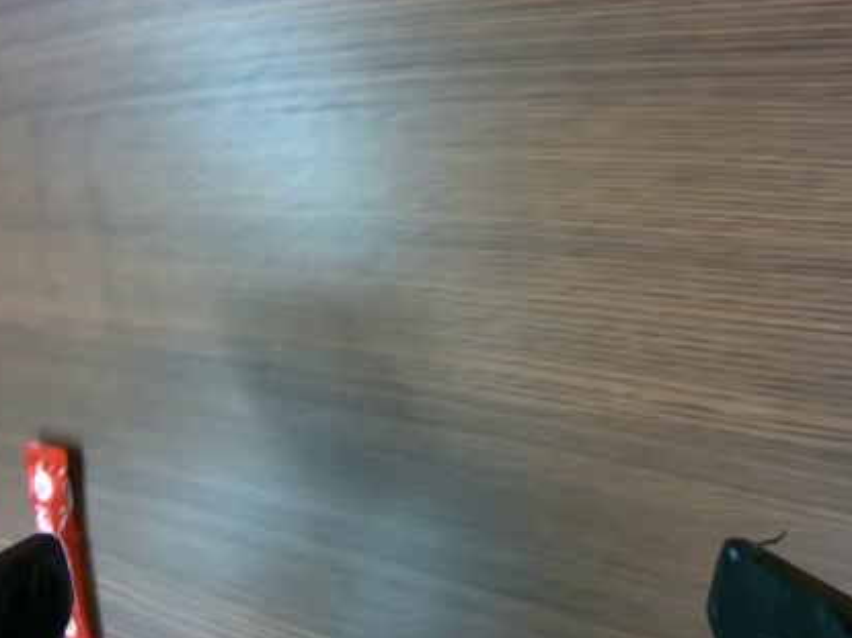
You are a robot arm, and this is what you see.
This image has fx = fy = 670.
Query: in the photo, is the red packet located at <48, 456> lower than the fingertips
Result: no
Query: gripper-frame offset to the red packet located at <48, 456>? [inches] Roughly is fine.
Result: left by 7 inches, down by 5 inches, forward by 8 inches
